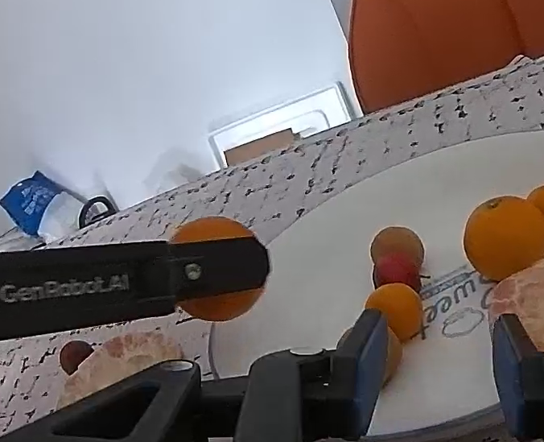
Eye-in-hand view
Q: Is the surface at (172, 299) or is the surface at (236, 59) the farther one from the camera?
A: surface at (236, 59)
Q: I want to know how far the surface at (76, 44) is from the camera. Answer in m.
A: 1.927
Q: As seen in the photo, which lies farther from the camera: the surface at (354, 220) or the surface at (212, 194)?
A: surface at (212, 194)
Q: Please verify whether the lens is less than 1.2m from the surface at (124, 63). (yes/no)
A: no
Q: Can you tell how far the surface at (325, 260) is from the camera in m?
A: 0.315
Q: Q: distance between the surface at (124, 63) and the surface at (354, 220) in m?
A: 1.762
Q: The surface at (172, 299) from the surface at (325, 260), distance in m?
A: 0.164
